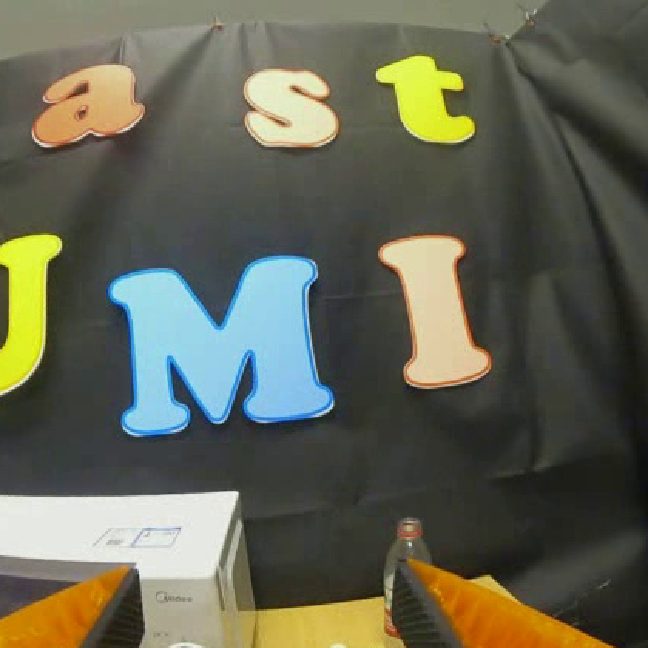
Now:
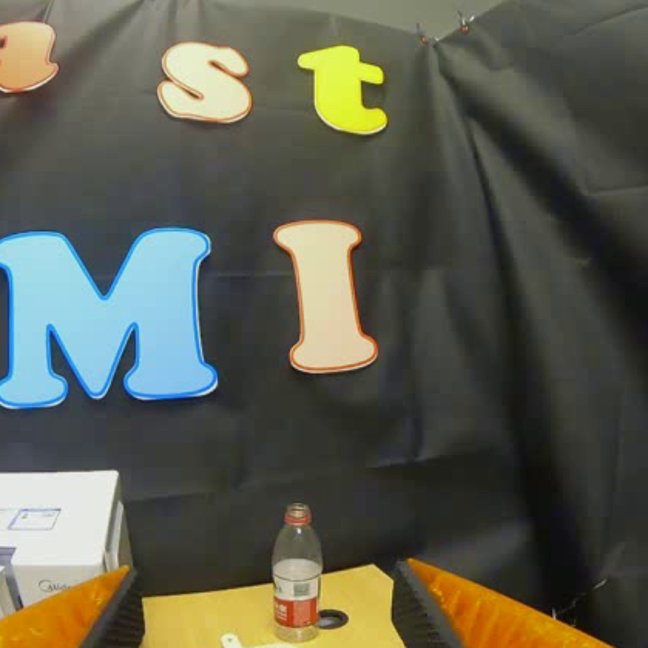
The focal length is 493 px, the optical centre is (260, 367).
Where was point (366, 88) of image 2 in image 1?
[448, 96]
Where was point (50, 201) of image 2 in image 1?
[158, 238]
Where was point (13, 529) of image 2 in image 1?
[135, 547]
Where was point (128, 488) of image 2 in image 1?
[249, 507]
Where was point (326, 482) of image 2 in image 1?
[445, 495]
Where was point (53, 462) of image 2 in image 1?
[178, 484]
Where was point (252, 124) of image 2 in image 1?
[342, 145]
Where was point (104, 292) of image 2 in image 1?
[218, 322]
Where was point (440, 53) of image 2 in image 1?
[514, 51]
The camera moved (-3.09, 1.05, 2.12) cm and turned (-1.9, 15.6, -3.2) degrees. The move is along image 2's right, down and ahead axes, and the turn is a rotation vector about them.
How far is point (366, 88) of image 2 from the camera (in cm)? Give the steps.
Same point in image 1: (448, 96)
Lens distortion: too large to triangulate
Estimated depth ~ 89.3 cm
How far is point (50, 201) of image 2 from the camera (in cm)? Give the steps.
Same point in image 1: (158, 238)
Lens distortion: too large to triangulate
Estimated depth ~ 70.1 cm
